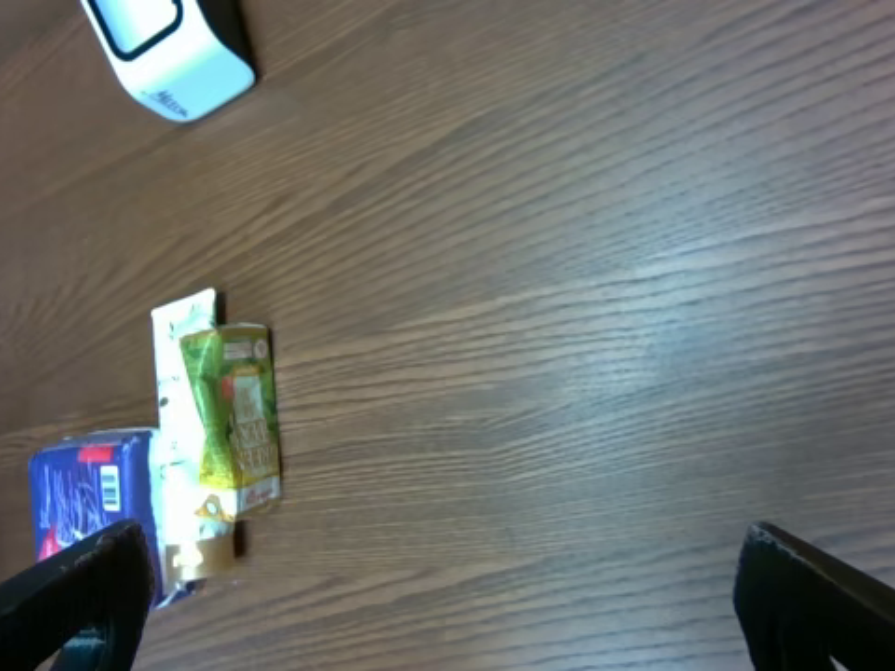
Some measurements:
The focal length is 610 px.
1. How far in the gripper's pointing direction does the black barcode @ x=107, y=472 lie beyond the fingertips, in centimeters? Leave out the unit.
29.2
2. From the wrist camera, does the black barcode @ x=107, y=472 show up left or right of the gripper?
left
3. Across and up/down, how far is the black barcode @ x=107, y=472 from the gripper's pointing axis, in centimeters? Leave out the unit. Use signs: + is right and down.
-25.1, 21.1
